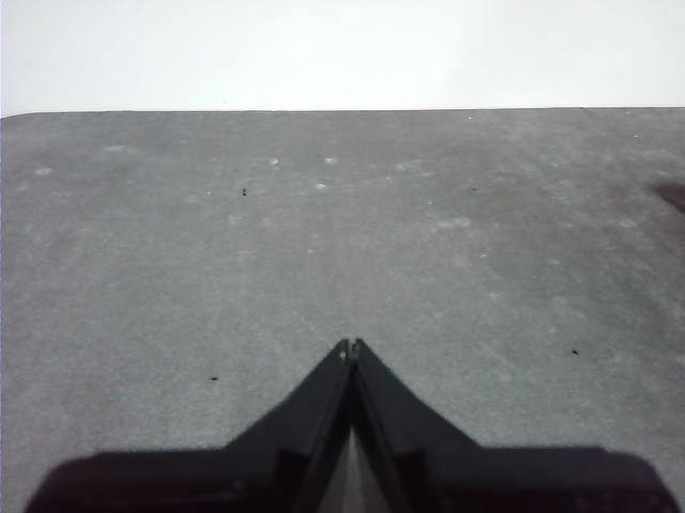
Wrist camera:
Prompt: Estimate how far the spot at pixel (101, 364) lies from the dark grey matte table at (321, 245) in the physical scene.
Response: 18.3cm

Prompt: How far away from the viewer does the spot at pixel (498, 361) sit?
Response: 29.3cm

Prompt: Could you work out the distance between the spot at pixel (267, 360) and the white wall at (344, 47)?
Response: 51.8cm

Prompt: Can you tell how far the white wall at (344, 47) is from the camera?
Response: 66.8cm

Prompt: From where this photo was taken, how far away is the dark grey matte table at (321, 245)?
Response: 39.9cm

